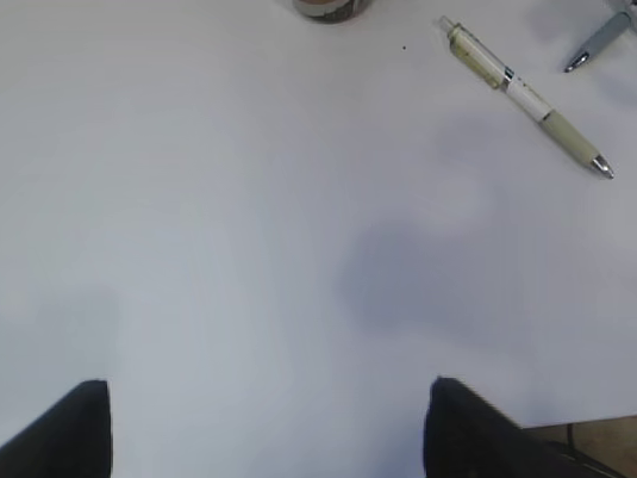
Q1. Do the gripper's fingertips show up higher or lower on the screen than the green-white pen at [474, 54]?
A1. lower

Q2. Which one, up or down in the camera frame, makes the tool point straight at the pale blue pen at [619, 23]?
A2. up

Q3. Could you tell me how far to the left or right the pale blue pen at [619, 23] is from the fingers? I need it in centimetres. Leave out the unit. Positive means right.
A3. 23.2

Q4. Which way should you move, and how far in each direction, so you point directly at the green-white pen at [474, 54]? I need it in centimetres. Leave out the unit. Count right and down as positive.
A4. 13.7, -6.4

